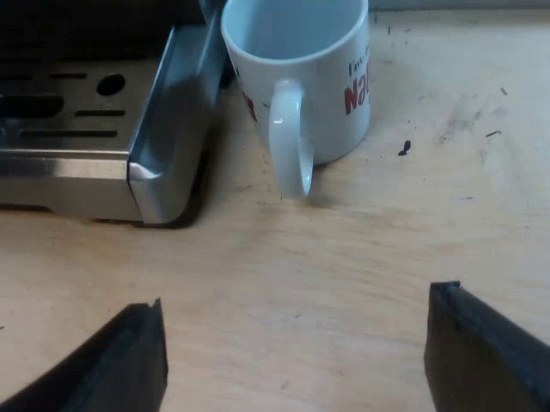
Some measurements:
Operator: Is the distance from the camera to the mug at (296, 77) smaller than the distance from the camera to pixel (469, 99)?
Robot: yes
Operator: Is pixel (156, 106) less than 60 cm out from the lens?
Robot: yes
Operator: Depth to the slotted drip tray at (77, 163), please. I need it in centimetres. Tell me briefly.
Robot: 31.1 cm or so.
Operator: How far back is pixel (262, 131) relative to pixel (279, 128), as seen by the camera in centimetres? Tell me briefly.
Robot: About 6.5 cm.
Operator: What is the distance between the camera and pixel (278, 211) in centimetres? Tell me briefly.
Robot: It's about 33.7 cm away.
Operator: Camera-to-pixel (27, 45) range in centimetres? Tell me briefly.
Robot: Roughly 37.7 cm.
